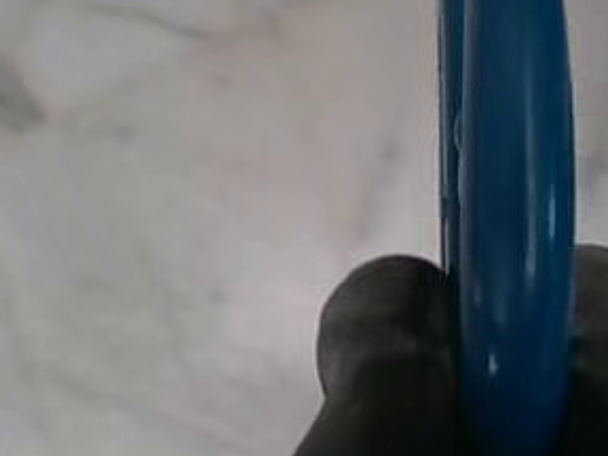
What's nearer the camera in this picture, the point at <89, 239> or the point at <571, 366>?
The point at <571, 366>
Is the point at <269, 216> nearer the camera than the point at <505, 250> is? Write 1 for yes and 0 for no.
0
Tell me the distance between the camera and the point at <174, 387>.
Approx. 73.3cm
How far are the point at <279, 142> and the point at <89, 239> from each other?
Approx. 18.8cm
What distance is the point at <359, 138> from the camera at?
Approx. 63.8cm
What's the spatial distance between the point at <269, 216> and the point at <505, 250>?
Approx. 61.2cm
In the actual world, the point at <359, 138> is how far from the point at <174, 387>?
Approx. 27.0cm
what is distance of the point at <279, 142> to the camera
Approx. 65.8cm
